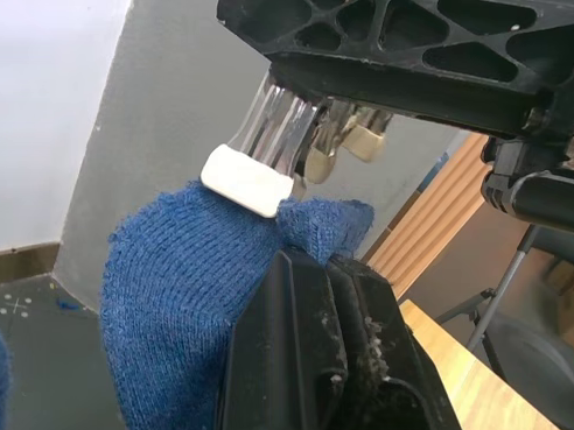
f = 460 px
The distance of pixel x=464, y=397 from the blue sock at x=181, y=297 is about 417 mm.
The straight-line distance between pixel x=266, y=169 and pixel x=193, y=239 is 24 mm.
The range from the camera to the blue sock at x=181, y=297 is 95 mm.
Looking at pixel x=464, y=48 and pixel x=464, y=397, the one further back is pixel x=464, y=397.
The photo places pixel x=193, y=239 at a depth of 104 mm.
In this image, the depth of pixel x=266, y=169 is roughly 112 mm.
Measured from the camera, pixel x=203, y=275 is 99 mm away.
